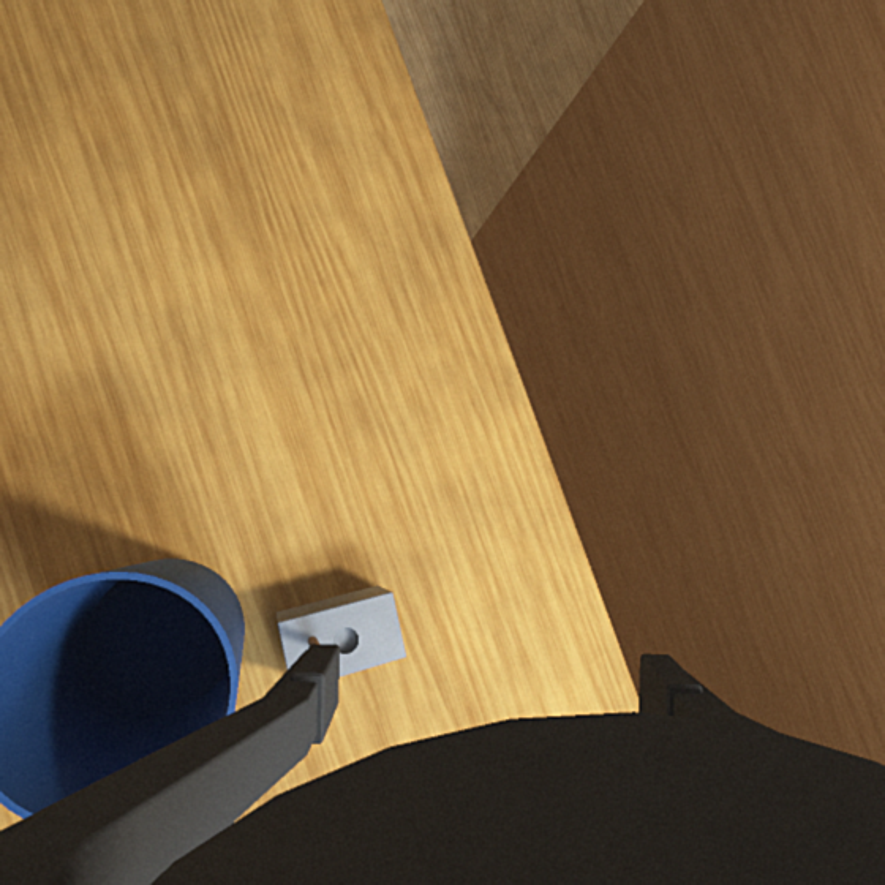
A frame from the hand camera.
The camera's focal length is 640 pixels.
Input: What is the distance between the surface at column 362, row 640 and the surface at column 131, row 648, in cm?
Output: around 13.4 cm
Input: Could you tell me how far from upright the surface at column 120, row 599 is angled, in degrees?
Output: around 90 degrees
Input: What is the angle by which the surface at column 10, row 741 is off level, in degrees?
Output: around 90 degrees
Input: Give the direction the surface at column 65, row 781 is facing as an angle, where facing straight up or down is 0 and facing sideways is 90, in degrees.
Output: around 90 degrees
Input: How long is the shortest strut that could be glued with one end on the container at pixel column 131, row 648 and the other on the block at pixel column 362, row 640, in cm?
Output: around 1.9 cm
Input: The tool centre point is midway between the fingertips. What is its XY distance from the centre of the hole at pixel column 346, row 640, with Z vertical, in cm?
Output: around 3.0 cm
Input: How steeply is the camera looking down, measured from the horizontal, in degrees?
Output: around 72 degrees
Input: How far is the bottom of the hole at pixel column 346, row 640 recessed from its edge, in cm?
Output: around 0.9 cm
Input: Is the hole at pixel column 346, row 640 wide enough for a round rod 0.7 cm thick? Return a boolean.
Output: true
